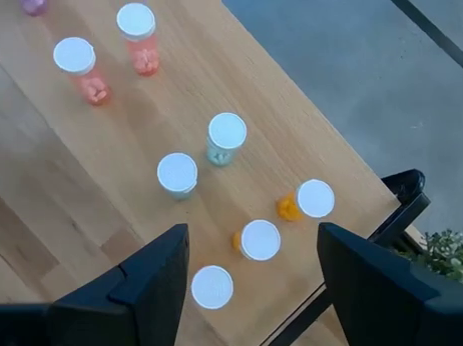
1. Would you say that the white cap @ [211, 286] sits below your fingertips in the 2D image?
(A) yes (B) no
(A) yes
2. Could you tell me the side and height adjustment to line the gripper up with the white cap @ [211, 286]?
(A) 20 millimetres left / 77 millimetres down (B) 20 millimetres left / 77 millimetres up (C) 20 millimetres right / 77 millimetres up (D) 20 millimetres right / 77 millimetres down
(A) 20 millimetres left / 77 millimetres down
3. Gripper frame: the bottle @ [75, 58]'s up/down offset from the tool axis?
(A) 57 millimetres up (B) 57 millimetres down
(A) 57 millimetres up
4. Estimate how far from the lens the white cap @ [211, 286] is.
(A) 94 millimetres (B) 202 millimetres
(B) 202 millimetres
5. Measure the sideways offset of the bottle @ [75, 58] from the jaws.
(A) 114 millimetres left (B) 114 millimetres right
(A) 114 millimetres left
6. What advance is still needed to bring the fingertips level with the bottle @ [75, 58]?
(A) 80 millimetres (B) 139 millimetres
(B) 139 millimetres
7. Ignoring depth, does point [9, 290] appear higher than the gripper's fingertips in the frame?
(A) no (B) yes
(A) no
